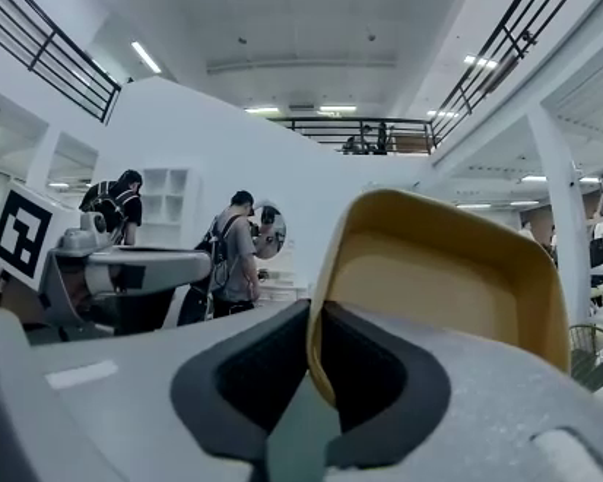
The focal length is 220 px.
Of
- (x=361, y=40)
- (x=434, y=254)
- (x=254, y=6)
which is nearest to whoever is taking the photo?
(x=434, y=254)

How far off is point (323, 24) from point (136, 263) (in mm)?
5588

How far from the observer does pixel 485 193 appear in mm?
4772

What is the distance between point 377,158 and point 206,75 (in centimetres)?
547.2

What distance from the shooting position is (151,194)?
2245 mm

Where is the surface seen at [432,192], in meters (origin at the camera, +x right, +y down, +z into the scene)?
(3.173, -1.087, 4.717)

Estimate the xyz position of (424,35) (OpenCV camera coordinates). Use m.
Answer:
(2.400, -3.893, 2.763)

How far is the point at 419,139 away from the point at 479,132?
166.0 centimetres

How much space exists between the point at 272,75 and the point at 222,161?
14.562 ft

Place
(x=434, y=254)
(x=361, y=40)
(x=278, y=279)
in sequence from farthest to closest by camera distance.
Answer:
1. (x=361, y=40)
2. (x=278, y=279)
3. (x=434, y=254)

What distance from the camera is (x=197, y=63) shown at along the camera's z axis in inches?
176.47

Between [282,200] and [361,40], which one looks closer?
[282,200]

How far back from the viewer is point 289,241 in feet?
7.345

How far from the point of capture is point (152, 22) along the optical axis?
2.747 metres

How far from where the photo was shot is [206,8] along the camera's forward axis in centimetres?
291.3

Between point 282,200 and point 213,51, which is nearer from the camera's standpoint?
point 282,200

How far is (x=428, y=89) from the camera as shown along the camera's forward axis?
4.955 metres

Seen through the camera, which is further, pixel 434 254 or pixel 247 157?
pixel 247 157

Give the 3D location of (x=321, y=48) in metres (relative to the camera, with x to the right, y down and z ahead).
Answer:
(0.438, -4.509, 3.998)

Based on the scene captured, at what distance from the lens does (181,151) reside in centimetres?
237.7

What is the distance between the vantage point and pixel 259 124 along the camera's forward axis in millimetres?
2335

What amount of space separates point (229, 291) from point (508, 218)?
25.867ft

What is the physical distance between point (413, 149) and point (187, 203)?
394.7 cm
